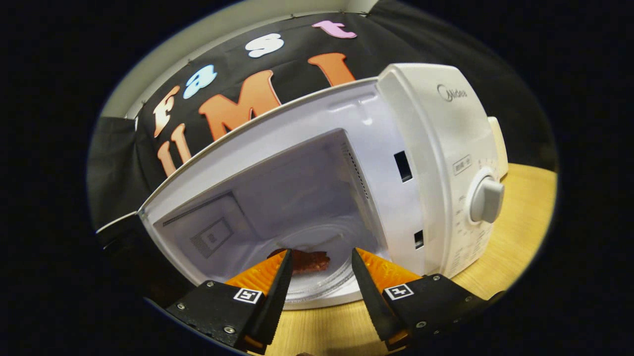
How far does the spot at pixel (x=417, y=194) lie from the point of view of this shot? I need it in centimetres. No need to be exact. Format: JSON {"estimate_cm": 10}
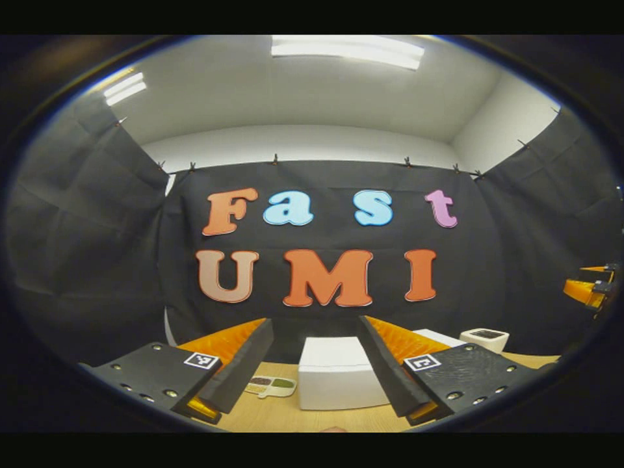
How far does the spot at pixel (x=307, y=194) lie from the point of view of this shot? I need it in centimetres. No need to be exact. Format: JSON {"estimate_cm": 110}
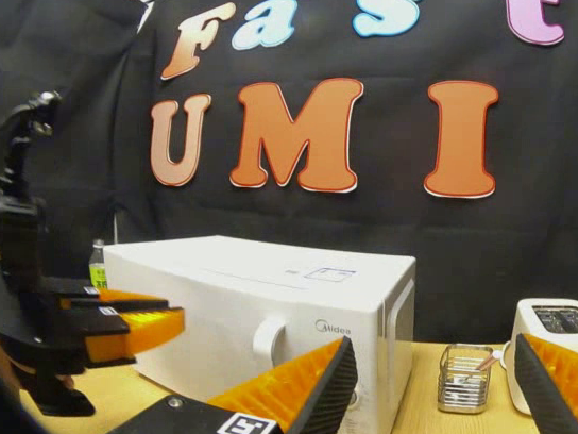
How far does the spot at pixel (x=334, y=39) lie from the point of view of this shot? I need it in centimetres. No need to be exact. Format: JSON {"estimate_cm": 74}
